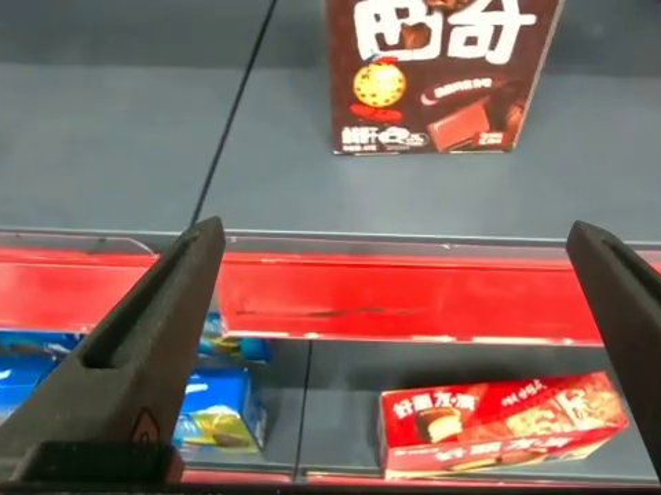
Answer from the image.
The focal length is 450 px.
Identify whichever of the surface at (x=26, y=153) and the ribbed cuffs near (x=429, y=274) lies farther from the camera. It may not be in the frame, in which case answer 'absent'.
absent
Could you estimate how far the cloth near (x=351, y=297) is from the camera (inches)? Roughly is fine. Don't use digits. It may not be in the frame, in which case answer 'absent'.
absent
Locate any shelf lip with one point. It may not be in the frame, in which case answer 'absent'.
(x=384, y=294)
